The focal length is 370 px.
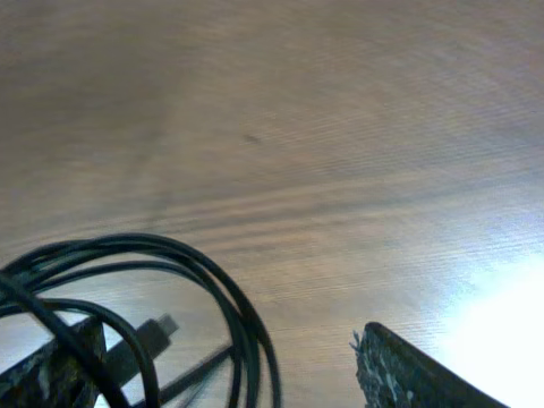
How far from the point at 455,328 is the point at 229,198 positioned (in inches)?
6.43

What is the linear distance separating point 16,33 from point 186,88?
0.138 m

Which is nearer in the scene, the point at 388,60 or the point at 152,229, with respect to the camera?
the point at 388,60

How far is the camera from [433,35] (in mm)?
215

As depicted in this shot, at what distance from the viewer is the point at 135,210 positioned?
0.256 m

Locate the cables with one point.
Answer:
[161,255]

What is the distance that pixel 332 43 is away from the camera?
22.3cm

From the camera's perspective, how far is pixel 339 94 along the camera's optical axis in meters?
0.227

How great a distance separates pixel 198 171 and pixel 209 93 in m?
0.052

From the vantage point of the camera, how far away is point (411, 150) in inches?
8.91

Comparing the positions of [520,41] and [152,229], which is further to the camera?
[152,229]

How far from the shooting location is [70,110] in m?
0.251

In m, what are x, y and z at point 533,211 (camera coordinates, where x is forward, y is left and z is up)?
(0.223, -0.148, -0.004)

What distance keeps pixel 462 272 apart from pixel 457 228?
2.8 centimetres

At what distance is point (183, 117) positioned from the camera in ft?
0.791

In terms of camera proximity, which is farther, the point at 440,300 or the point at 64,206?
the point at 64,206

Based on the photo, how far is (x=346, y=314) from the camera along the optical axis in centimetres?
24.8

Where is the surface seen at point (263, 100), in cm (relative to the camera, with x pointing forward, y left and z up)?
(23.3, 0.6, 6.6)
